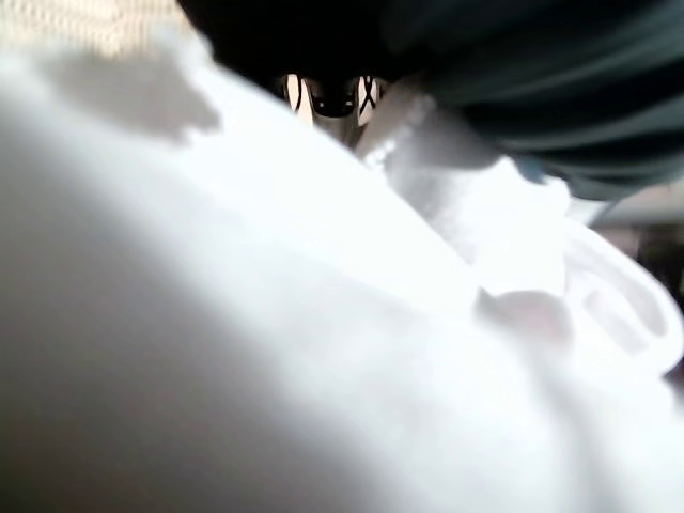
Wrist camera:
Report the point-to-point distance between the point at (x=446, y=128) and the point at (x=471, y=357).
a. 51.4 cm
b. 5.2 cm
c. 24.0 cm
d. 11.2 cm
b
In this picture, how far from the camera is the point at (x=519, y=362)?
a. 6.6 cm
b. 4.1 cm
a
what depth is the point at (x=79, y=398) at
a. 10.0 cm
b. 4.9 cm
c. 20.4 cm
b
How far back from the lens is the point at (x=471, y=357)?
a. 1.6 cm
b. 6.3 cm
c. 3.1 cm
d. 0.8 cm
b
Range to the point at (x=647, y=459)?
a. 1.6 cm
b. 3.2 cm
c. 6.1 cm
c
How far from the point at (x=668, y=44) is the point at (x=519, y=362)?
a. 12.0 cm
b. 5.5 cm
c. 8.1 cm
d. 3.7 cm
b
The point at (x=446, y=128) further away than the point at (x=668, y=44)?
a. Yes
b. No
a
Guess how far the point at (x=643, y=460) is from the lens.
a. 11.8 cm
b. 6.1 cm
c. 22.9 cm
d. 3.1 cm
b
